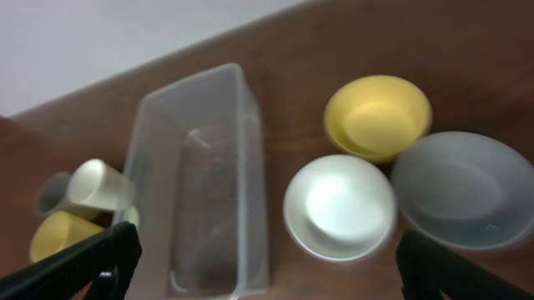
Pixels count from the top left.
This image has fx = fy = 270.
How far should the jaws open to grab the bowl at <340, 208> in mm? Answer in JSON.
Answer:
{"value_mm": 119}
